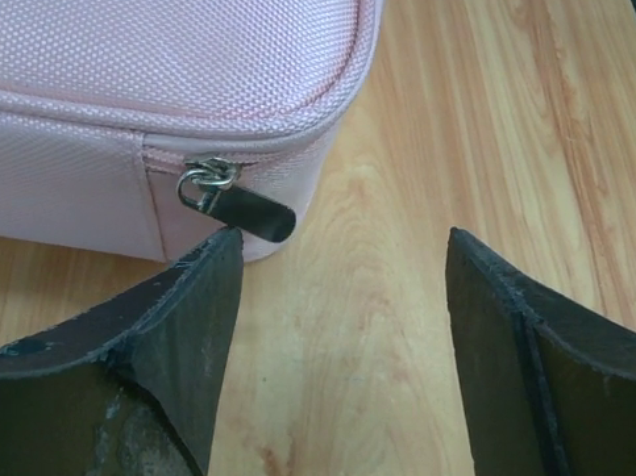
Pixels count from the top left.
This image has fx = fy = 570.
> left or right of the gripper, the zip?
Left, I think.
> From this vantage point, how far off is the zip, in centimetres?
Maybe 14.0 cm.
